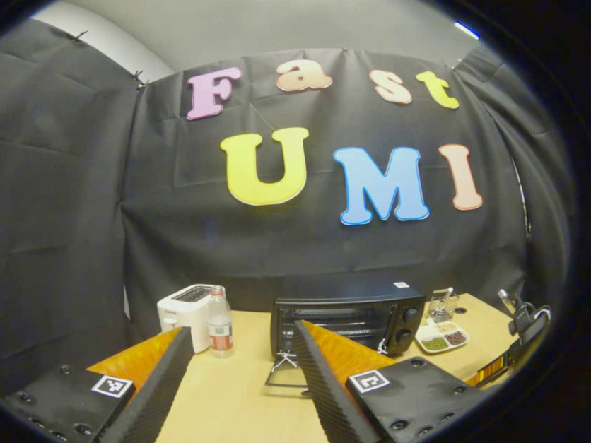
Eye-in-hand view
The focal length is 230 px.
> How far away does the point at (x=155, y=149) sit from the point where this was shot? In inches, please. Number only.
33.6
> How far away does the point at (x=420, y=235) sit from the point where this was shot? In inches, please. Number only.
31.1
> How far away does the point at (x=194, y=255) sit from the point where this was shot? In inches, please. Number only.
32.5
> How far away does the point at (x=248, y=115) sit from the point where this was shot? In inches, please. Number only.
34.1
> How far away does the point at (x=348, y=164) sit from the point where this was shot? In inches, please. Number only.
32.6
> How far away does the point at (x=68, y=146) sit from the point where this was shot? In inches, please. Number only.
19.3
